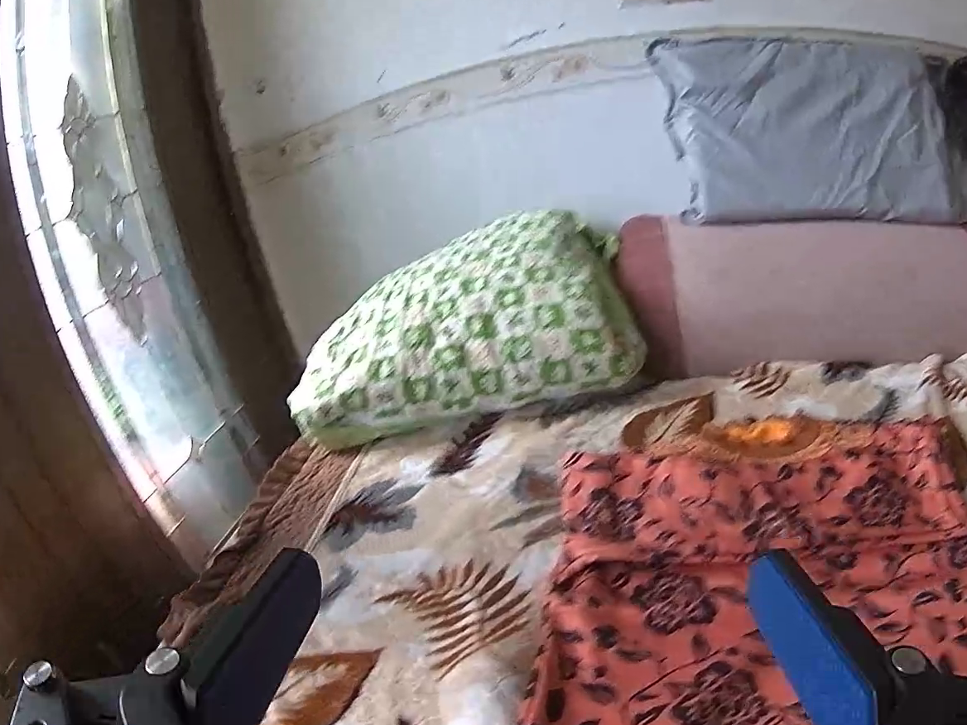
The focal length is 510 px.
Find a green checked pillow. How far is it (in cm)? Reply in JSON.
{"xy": [474, 326], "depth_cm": 70.2}
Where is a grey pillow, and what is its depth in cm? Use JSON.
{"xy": [806, 127], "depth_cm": 71.3}
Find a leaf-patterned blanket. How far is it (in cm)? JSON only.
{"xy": [434, 582], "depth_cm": 49.0}
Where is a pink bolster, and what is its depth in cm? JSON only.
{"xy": [815, 293], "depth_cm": 71.5}
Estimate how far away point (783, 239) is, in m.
0.756
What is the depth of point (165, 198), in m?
0.810
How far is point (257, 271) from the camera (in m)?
1.101
